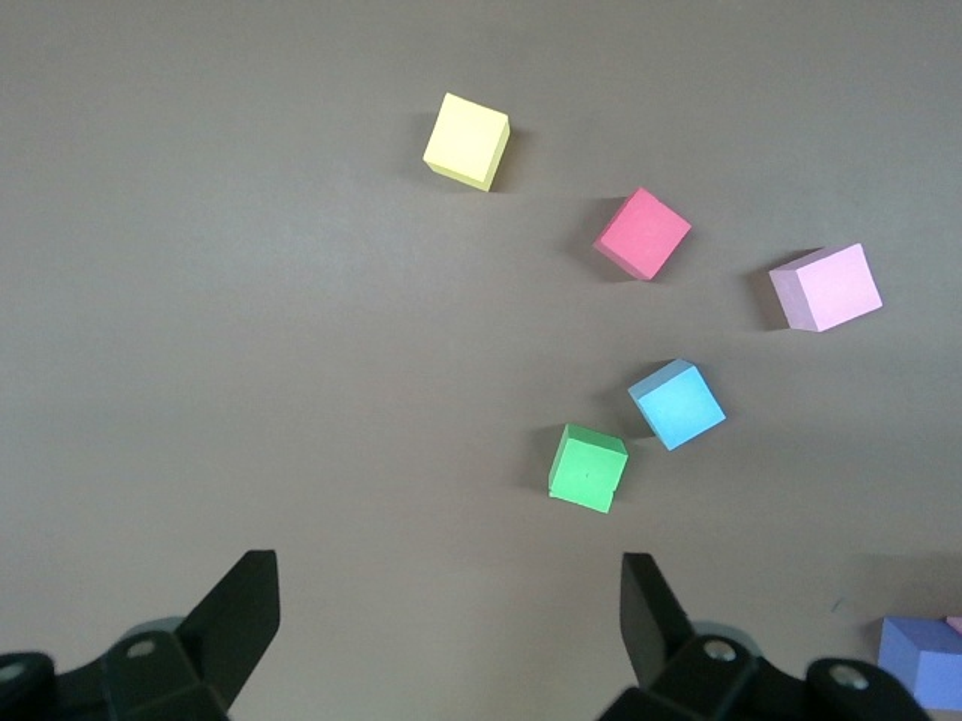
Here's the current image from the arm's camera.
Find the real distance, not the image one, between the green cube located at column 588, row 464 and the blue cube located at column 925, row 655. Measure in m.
About 0.376 m

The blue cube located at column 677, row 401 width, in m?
About 0.064 m

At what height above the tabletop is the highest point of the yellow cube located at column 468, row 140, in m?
About 0.060 m

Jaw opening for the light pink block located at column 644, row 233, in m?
About 0.062 m

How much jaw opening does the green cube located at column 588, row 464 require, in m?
About 0.066 m

